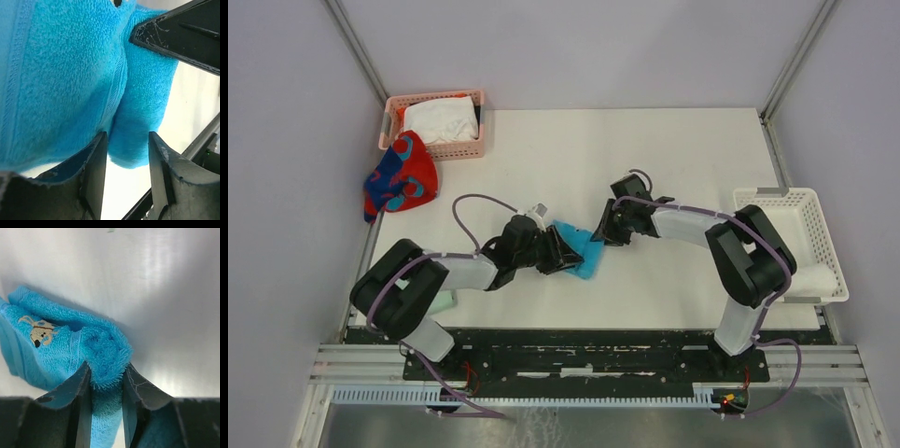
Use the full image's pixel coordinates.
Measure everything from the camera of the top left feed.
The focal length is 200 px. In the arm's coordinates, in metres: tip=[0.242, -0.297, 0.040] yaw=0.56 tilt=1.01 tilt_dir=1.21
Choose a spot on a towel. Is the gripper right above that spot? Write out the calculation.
Towel: at (47, 78)
Where the gripper would land: (109, 129)
Offset right in the image: about -0.047 m
Offset up in the image: about 0.049 m
Image right, in the arm's axes = (cos(yaw), sin(yaw)) = (cos(0.56), sin(0.56)) = (0.847, 0.531)
Image up, in the arm's axes = (-sin(yaw), cos(yaw)) = (-0.531, 0.847)
Move = offset right * image right + offset up * image up = -0.047 * (0.847, 0.531) + 0.049 * (-0.531, 0.847) = (-0.066, 0.017) m
Goal = tip + move = (0.242, -0.297) + (-0.066, 0.017) = (0.176, -0.280) m
Distance to move = sqrt((-0.066)^2 + 0.017^2) = 0.068 m
Lined up (within 0.02 m)? 0.068 >= 0.02, so no
